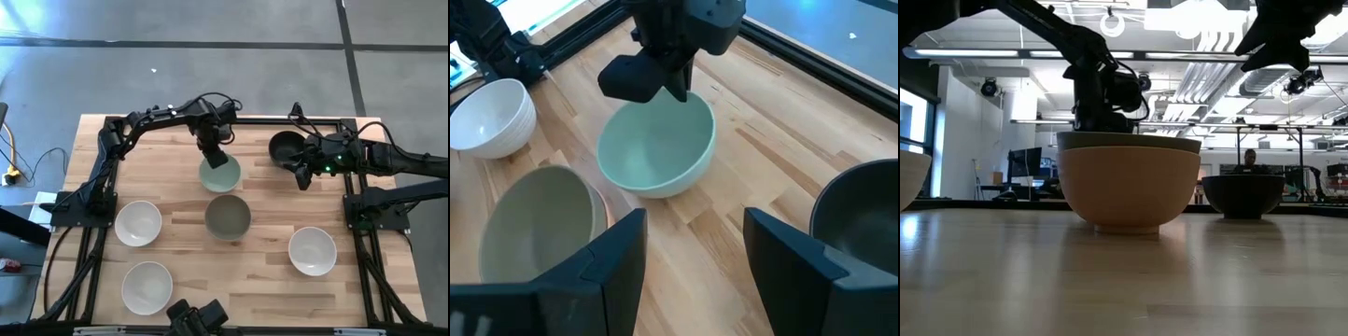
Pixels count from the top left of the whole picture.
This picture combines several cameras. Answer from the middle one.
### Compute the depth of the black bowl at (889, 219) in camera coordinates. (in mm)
299 mm.

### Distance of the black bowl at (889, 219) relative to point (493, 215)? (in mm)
430 mm.

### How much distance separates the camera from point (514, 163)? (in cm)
52.1 cm.

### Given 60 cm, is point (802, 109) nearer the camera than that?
Yep.

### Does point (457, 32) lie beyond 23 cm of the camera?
Yep.

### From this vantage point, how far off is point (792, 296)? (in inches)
2.9 in.

